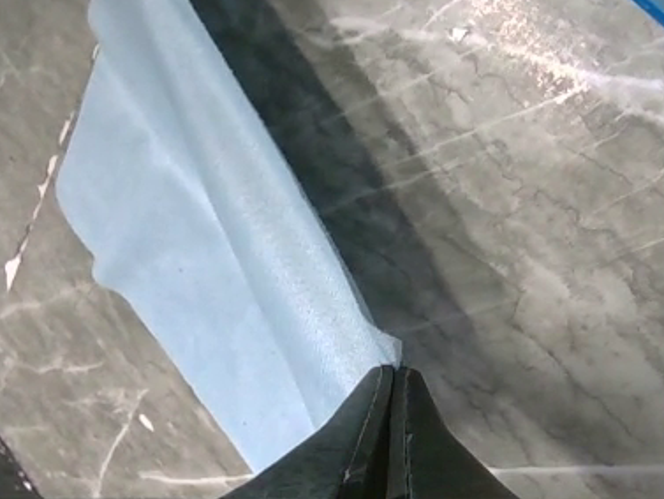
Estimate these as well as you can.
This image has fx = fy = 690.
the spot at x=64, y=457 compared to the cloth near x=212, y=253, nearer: the cloth near x=212, y=253
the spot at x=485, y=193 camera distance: 15cm
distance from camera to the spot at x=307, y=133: 17cm
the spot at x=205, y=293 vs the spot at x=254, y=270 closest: the spot at x=254, y=270
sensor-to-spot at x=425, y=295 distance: 16cm
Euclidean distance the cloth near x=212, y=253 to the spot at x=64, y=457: 18cm
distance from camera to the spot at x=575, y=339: 14cm
